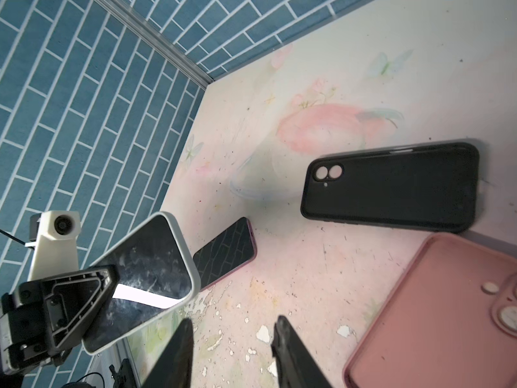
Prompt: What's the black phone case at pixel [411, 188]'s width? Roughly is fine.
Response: Around 8 cm.

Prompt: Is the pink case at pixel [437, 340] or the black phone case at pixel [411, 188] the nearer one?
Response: The pink case.

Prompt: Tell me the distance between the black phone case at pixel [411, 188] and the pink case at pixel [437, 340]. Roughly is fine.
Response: Around 12 cm.

